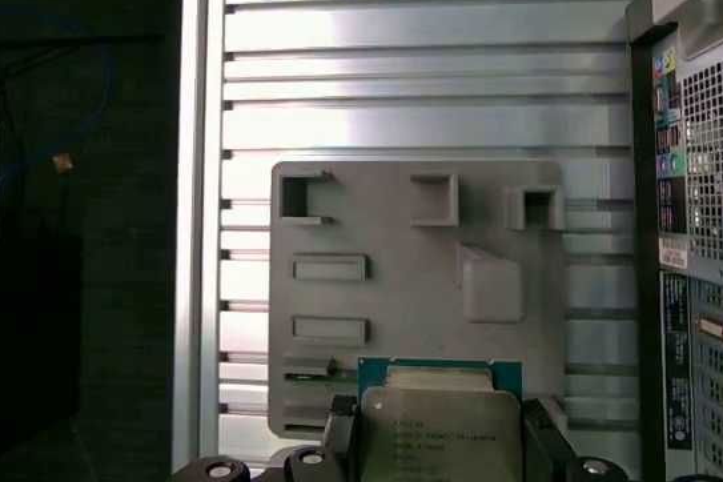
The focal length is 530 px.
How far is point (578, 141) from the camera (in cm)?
39.2
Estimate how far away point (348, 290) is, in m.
0.397
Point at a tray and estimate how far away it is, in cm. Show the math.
Pixel: (417, 258)
Endpoints: (269, 297), (566, 297)
Apparent size = 566 - 269 = 297 px
Real size ≈ 22.0 cm
Distance = focal length * real size / apparent size = 530 * 22.0 / 297 = 39.3 cm
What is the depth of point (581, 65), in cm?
39.3
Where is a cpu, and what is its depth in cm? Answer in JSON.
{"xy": [437, 424], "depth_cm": 14.6}
